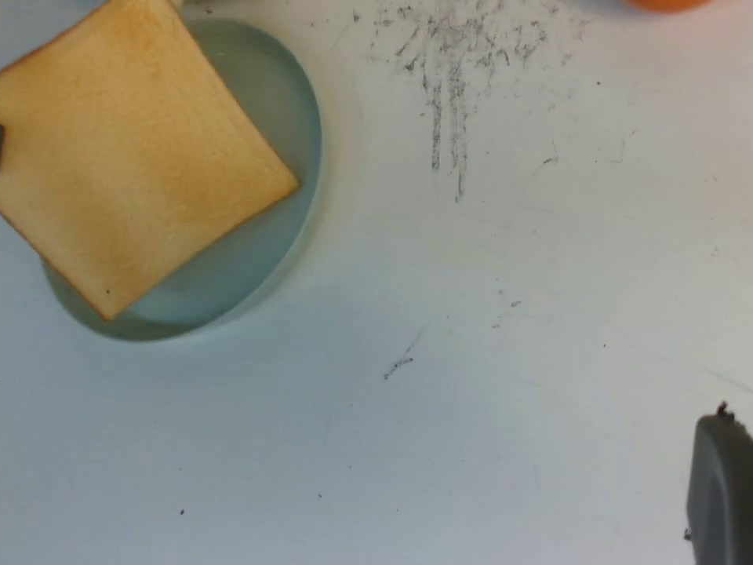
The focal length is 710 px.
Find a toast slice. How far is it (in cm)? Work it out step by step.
Position in the image: (141, 165)
Edge pixels: (12, 224), (220, 78)
Span in the image = √((220 − 12)² + (224 − 78)²) = 254 px
Physical span ≈ 11.5 cm
Distance from the camera = focal length × physical span ÷ span in the image = 710 × 11.5 ÷ 254 = 32.1 cm
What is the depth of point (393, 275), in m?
0.35
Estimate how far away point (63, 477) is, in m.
0.38
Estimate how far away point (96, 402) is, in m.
0.39
